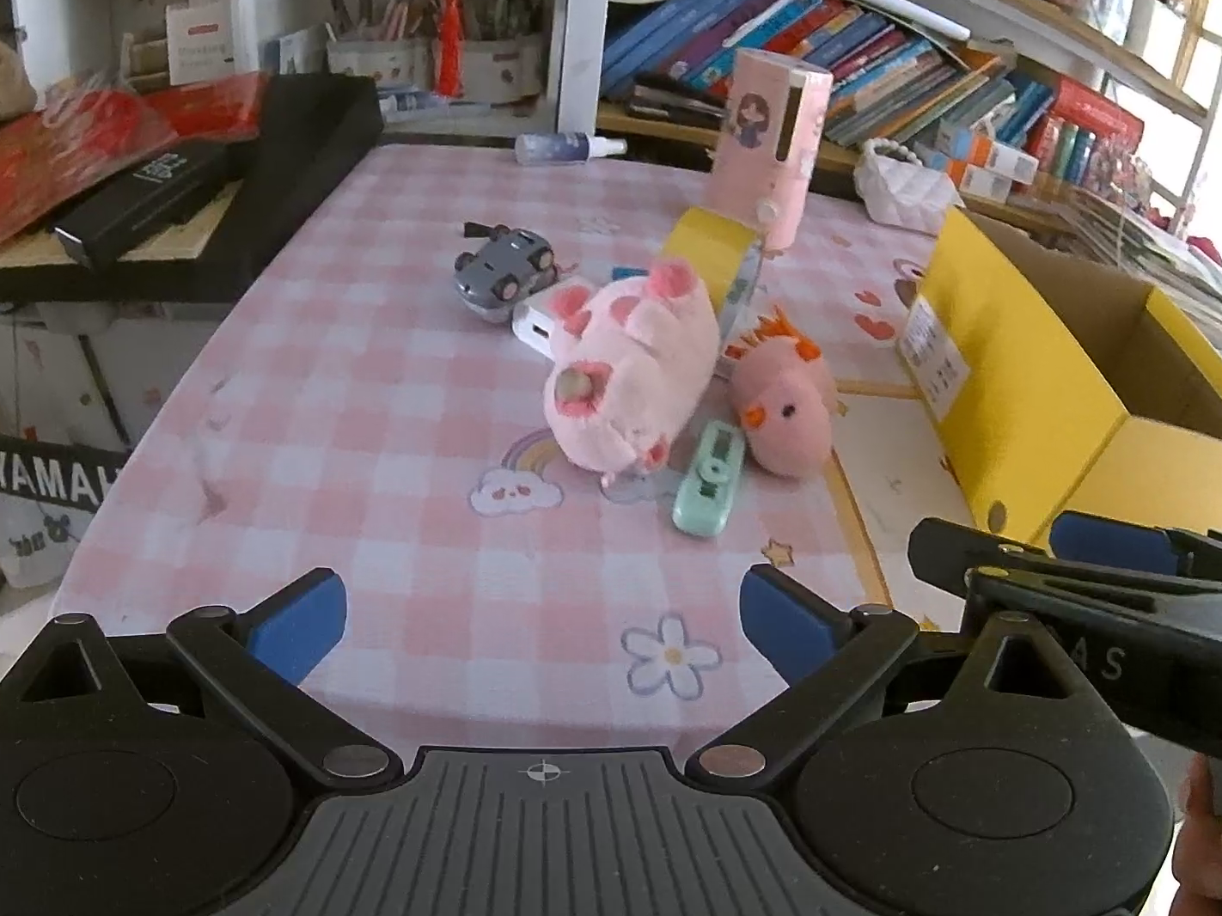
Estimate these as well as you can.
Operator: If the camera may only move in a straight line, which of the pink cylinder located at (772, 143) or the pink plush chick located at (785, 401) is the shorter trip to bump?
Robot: The pink plush chick.
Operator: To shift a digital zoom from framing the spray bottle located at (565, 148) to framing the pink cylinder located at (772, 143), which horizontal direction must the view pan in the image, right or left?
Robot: Right.
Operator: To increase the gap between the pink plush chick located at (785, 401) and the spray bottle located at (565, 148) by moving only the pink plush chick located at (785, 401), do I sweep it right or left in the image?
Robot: Right.
